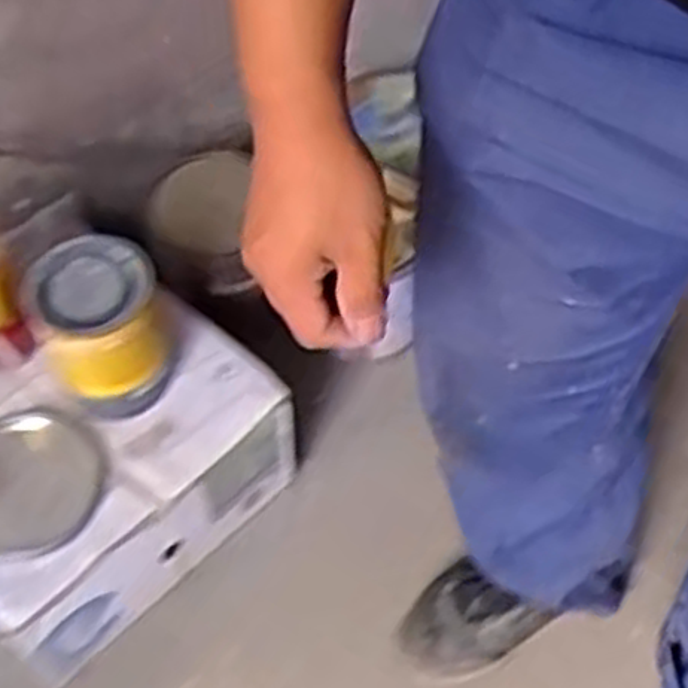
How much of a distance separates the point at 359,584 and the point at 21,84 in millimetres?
604

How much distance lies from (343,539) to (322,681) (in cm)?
15.1

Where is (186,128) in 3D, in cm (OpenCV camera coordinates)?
(-18.3, -24.9, 124.6)

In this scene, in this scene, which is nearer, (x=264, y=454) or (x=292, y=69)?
(x=292, y=69)

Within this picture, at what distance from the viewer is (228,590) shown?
1103mm

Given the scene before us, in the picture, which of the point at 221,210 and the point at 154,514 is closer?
the point at 154,514

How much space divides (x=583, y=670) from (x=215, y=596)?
0.380m

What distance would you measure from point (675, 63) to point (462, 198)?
0.149 m

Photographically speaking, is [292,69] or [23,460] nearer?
[292,69]

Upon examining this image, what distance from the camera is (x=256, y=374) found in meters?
1.035

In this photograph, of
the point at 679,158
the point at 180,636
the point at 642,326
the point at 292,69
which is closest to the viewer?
the point at 292,69

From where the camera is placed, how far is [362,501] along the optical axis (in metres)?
1.140

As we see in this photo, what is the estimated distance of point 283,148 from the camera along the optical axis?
1.604ft

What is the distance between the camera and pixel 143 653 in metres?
1.066

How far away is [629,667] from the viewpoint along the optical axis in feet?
3.419

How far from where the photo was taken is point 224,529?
109.9 cm

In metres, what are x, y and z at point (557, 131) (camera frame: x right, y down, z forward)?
(0.105, -0.104, 0.543)

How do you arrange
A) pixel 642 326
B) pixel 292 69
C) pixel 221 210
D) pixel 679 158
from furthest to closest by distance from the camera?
pixel 221 210, pixel 642 326, pixel 679 158, pixel 292 69

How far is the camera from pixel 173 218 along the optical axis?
1.232m

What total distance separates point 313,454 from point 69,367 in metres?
0.333

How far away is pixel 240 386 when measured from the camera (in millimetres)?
1034

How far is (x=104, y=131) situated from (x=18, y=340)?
10.30 inches

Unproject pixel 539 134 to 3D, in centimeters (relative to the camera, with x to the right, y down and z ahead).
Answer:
(9.7, -10.4, 54.9)
